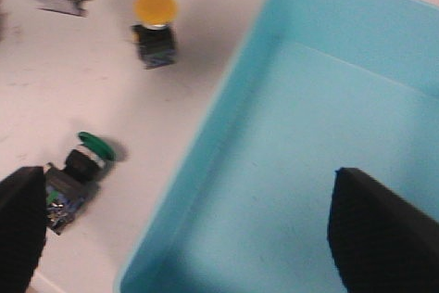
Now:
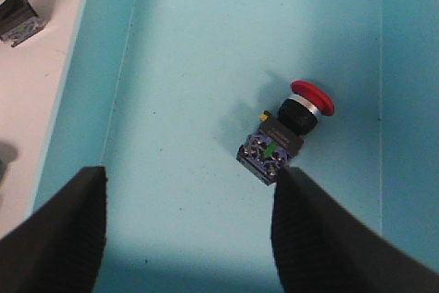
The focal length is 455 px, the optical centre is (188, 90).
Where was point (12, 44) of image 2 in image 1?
[147, 67]
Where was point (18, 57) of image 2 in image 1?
[147, 79]
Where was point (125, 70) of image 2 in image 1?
[237, 118]
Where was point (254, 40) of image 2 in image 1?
[357, 130]
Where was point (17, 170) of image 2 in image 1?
[121, 171]
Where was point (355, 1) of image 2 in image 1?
out of view
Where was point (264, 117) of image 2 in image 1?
hidden
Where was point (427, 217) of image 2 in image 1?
out of view
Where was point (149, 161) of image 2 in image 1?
[241, 203]
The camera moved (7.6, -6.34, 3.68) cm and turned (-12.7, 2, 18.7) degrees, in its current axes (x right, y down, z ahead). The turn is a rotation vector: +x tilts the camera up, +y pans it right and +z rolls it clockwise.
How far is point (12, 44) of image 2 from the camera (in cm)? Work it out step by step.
Match in image 1: (147, 67)
Lens distortion: small
With the camera's turn undone = (147, 67) rotated by (12.7, -2, -18.7) degrees = (107, -18)
Disparity in x = 107 - 12 = 95 px
Pixels from centre = 107 - 188 = -81 px
Depth = (focal length · move right - pixels from centre · move ahead) / disparity = (455 · 7.6 - (-81) · 3.68) / 95 = (3458 - (-298.08)) / 95 = 3756.08 / 95 = 39.5 cm
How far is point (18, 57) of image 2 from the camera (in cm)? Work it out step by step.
Match in image 1: (147, 79)
Lens distortion: small
With the camera's turn undone = (147, 79) rotated by (12.7, -2, -18.7) degrees = (112, -6)
Disparity in x = 112 - 18 = 94 px
Pixels from centre = 112 - 188 = -76 px
Depth = (focal length · move right - pixels from centre · move ahead) / disparity = (455 · 7.6 - (-76) · 3.68) / 94 = (3458 - (-279.68)) / 94 = 3737.68 / 94 = 39.8 cm
